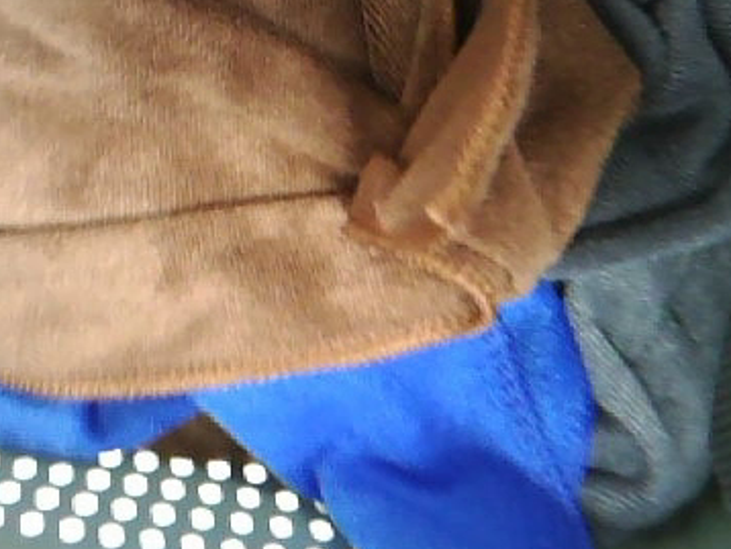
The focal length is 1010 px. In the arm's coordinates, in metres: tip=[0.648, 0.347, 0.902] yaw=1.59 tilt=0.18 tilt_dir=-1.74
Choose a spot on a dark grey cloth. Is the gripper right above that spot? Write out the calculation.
Dark grey cloth: at (709, 90)
Spot straight below the gripper: (398, 111)
Gap right in the image: about 0.065 m
Gap up in the image: about 0.010 m
Image right, in the arm's axes = (cos(yaw), sin(yaw)) = (cos(1.59), sin(1.59)) = (-0.019, 1.000)
Image up, in the arm's axes = (-sin(yaw), cos(yaw)) = (-1.000, -0.019)
Move = gap right * image right + gap up * image up = 0.065 * (-0.019, 1.000) + 0.010 * (-1.000, -0.019) = (-0.011, 0.065) m
Target = tip + move = (0.648, 0.347) + (-0.011, 0.065) = (0.637, 0.412) m
Distance to move = sqrt((-0.011)^2 + 0.065^2) = 0.066 m
Lined up (within 0.02 m)? 0.066 >= 0.02, so no
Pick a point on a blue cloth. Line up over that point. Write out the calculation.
Blue cloth: at (423, 458)
Spot straight below the gripper: (398, 111)
Gap right in the image: about 0.011 m
Gap up in the image: about -0.086 m
Image right, in the arm's axes = (cos(yaw), sin(yaw)) = (cos(1.59), sin(1.59)) = (-0.019, 1.000)
Image up, in the arm's axes = (-sin(yaw), cos(yaw)) = (-1.000, -0.019)
Move = gap right * image right + gap up * image up = 0.011 * (-0.019, 1.000) + (-0.086) * (-1.000, -0.019) = (0.086, 0.013) m
Target = tip + move = (0.648, 0.347) + (0.086, 0.013) = (0.734, 0.360) m
Distance to move = sqrt(0.086^2 + 0.013^2) = 0.087 m
Lined up to begin with (within 0.02 m)? 0.087 >= 0.02, so no
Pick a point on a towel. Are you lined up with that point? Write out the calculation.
Towel: at (119, 72)
Spot straight below the gripper: (398, 111)
Gap right in the image: about -0.059 m
Gap up in the image: about 0.009 m
Image right, in the arm's axes = (cos(yaw), sin(yaw)) = (cos(1.59), sin(1.59)) = (-0.019, 1.000)
Image up, in the arm's axes = (-sin(yaw), cos(yaw)) = (-1.000, -0.019)
Move = gap right * image right + gap up * image up = -0.059 * (-0.019, 1.000) + 0.009 * (-1.000, -0.019) = (-0.008, -0.059) m
Target = tip + move = (0.648, 0.347) + (-0.008, -0.059) = (0.640, 0.288) m
Distance to move = sqrt((-0.008)^2 + (-0.059)^2) = 0.060 m
Lined up (within 0.02 m)? 0.060 >= 0.02, so no
